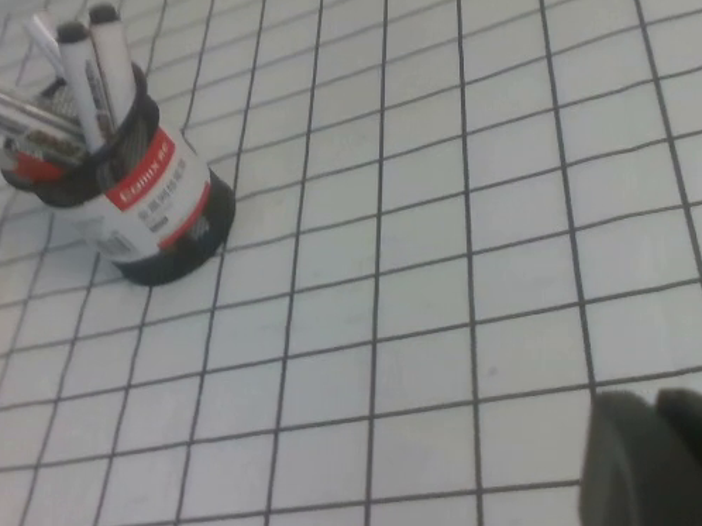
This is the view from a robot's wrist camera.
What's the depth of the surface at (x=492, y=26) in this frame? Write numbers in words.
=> Nineteen inches.
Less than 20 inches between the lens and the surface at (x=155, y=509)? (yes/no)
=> Yes.
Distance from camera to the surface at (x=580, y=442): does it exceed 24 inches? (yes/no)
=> No.
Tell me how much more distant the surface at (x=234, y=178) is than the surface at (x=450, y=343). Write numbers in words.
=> Five inches.
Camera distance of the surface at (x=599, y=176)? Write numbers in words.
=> Sixteen inches.
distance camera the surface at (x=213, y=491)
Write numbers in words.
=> Fifteen inches.
